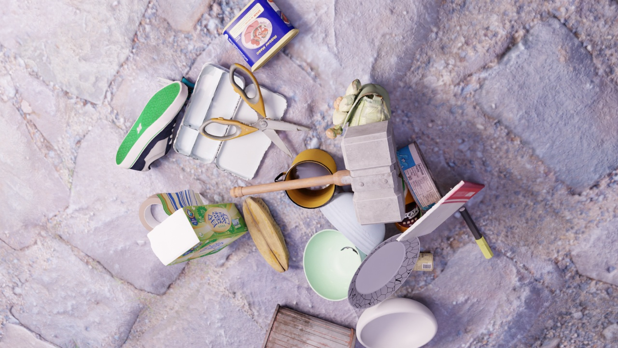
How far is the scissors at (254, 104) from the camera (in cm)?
88.3
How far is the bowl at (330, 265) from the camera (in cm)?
95.2
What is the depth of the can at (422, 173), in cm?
84.6
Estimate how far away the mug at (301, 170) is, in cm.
89.9
